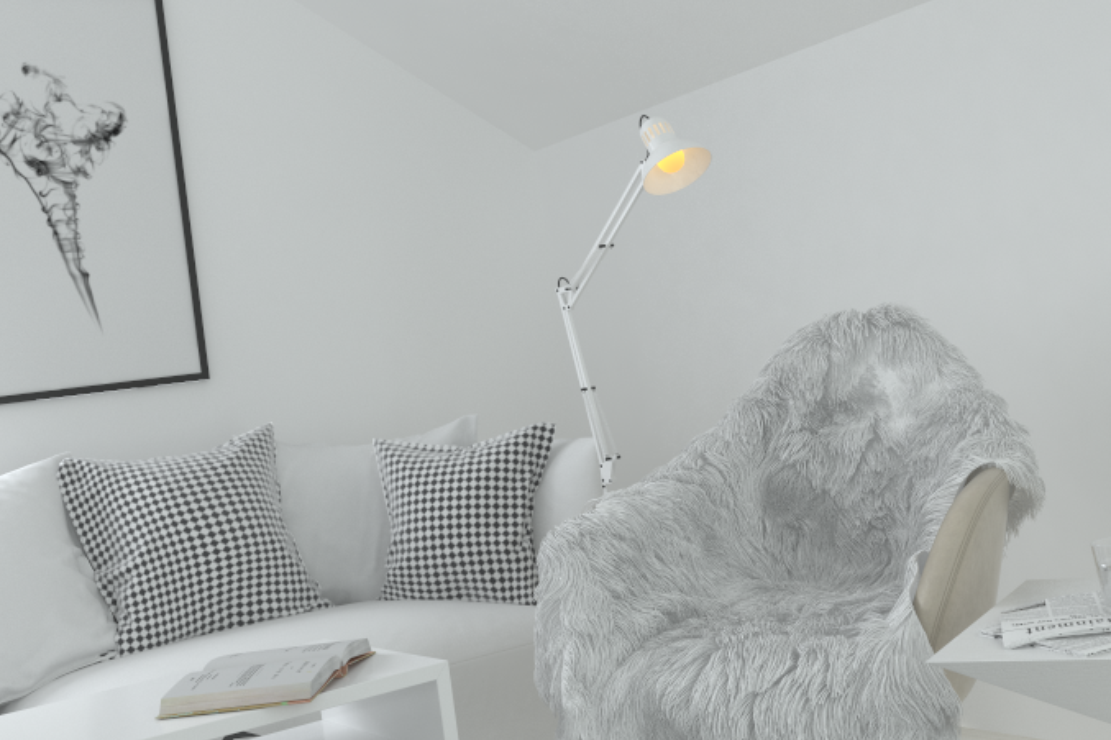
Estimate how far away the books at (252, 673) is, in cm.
221.2
